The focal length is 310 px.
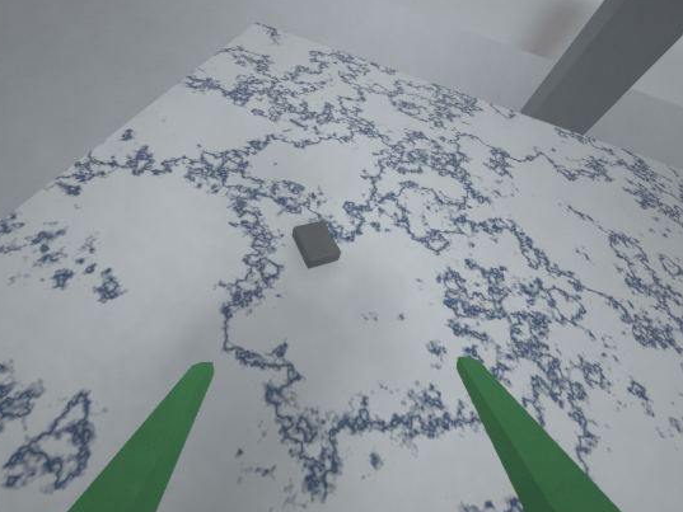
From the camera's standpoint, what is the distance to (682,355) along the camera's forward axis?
256 mm

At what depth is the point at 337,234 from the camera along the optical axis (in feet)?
0.77

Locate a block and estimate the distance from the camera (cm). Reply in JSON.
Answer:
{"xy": [316, 244], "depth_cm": 20.7}

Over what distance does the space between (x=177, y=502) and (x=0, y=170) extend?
5.072ft

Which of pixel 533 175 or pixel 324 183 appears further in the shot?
pixel 533 175

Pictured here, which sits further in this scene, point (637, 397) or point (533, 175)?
point (533, 175)

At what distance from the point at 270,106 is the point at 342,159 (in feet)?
0.33

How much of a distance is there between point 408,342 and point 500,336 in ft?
0.23

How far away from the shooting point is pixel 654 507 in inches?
7.23

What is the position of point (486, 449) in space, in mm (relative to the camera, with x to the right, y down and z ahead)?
(76, 102, 176)

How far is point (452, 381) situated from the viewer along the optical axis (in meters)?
0.19

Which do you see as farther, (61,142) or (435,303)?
(61,142)

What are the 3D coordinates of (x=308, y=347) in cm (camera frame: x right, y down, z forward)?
(-1.9, 5.1, 18.1)

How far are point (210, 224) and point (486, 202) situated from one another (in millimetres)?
252

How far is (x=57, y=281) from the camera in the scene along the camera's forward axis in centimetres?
16.3

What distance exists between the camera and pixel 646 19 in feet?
6.08

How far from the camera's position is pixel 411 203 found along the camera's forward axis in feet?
0.91

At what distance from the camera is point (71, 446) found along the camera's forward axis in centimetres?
13.0
